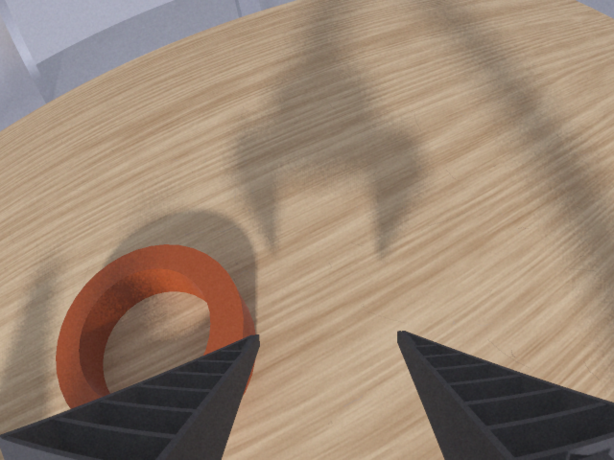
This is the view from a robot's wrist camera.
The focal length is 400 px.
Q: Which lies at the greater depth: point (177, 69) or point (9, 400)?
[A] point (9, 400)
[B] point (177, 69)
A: B
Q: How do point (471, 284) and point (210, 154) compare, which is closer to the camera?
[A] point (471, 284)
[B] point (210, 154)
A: A
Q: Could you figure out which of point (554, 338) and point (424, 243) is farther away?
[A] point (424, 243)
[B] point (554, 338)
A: A
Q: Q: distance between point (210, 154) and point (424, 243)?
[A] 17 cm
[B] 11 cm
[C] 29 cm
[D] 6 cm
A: A
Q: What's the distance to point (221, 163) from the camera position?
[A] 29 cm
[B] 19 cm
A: A
